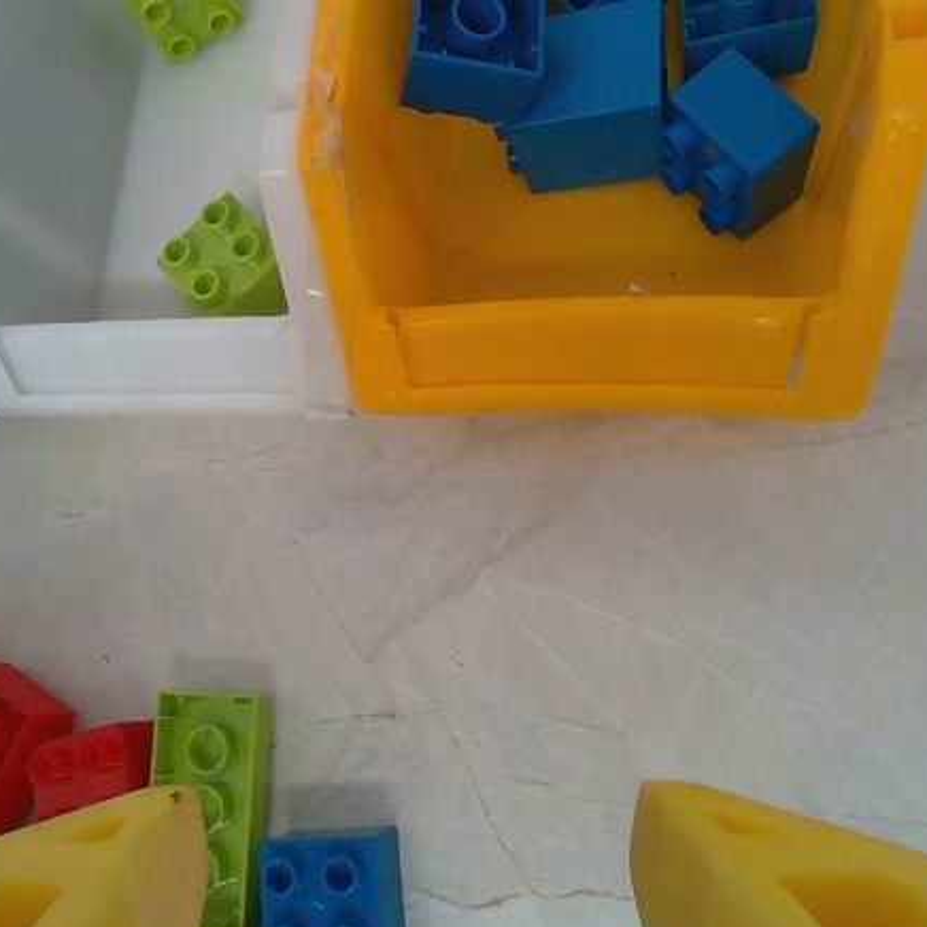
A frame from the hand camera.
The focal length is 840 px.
- If this photo were flipped top-to-bottom, on which side would the white container at pixel column 56, row 149 appear, left or right?
= left
- Were the photo reflected across its horizontal midline, where would the green brick at pixel column 211, row 738 end up, right or left?
= left
- In image pixel coordinates, with x growing rightward, does the green brick at pixel column 211, row 738 have a smaller x value than the blue brick at pixel column 740, row 139?
= yes
- After spinning the image half a turn, is the orange-yellow bin at pixel column 713, row 319 on the left-hand side?
= yes
